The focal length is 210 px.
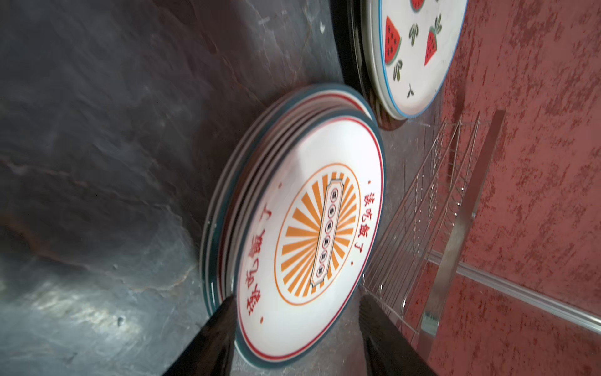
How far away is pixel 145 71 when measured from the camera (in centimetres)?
9.0

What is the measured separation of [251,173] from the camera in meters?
0.101

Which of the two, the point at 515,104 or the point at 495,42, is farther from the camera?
the point at 515,104

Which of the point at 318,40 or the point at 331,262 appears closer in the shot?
the point at 318,40

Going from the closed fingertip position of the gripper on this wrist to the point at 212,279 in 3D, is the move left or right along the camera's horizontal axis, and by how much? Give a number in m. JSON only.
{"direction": "left", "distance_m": 0.042}

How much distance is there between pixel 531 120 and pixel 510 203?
0.233 meters

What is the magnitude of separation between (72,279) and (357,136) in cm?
17.1

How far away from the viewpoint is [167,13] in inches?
3.61

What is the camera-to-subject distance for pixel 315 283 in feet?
0.599

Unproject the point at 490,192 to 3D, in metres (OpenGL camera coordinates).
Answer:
(0.533, -0.016, -0.581)

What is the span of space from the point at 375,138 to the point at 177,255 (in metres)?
0.161

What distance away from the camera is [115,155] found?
3.54 inches

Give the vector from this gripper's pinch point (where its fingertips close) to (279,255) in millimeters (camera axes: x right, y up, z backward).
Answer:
(-12, 8, -43)

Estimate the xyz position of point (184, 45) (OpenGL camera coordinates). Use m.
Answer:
(-0.053, 0.062, -0.099)

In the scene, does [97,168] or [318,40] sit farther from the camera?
[318,40]

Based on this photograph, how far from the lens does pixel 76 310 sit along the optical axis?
0.092m

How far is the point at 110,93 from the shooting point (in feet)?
0.277

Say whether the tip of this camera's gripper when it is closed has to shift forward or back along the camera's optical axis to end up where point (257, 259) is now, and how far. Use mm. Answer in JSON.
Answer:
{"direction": "forward", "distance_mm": 23}

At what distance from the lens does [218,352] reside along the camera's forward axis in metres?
0.073

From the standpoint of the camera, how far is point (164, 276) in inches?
4.59

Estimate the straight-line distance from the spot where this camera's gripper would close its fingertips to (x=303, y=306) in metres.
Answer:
0.090

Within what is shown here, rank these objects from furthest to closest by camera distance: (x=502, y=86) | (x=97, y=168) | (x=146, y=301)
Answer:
1. (x=502, y=86)
2. (x=146, y=301)
3. (x=97, y=168)

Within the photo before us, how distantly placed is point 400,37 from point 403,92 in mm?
51

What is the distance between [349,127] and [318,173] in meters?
0.037

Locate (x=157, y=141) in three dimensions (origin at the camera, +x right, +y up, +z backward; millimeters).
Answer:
(-66, 20, -100)

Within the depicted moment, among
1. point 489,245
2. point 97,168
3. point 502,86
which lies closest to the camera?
point 97,168

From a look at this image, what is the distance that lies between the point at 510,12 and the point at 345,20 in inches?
16.16
